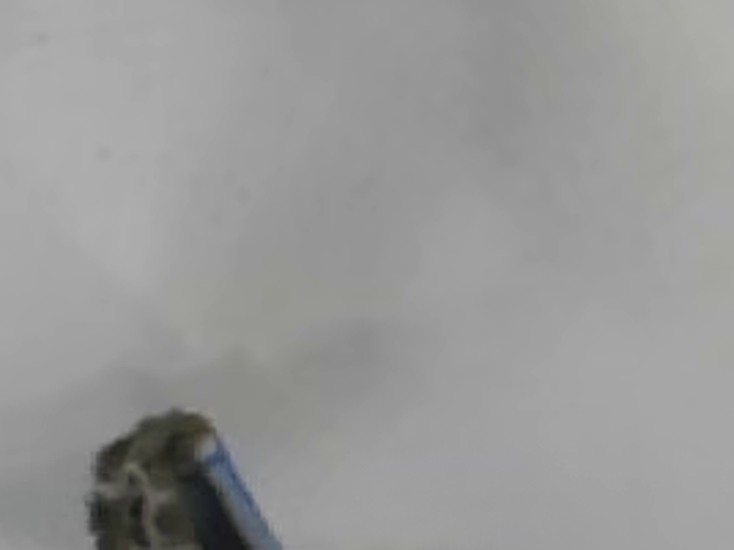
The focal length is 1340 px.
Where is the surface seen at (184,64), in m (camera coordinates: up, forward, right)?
(0.019, 0.122, -0.017)

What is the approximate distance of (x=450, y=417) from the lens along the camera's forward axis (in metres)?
0.15

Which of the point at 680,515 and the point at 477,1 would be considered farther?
the point at 680,515

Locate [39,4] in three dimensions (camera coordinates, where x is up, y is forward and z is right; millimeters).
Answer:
(24, 118, -29)

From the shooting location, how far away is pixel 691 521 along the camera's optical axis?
158 mm

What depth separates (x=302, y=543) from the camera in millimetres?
152

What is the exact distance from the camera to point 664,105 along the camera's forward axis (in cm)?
13.1

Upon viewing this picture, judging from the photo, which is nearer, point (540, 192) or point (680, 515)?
point (540, 192)

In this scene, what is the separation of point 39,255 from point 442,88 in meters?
0.04

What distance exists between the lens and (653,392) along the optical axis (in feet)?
0.49

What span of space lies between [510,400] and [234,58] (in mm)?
49

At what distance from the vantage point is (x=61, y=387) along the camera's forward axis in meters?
0.14

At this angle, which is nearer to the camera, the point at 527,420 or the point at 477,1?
the point at 477,1

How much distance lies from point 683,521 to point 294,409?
1.86 inches

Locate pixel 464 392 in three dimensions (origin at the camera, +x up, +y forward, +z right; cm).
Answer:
(-1.3, 14.5, 1.0)

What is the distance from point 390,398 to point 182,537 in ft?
0.11

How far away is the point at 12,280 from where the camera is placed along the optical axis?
0.429 ft

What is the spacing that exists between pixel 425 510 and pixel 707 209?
0.145 ft

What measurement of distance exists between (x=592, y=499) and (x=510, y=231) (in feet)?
0.12

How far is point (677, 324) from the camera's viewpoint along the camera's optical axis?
14.4 cm

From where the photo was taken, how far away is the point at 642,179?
0.14 m
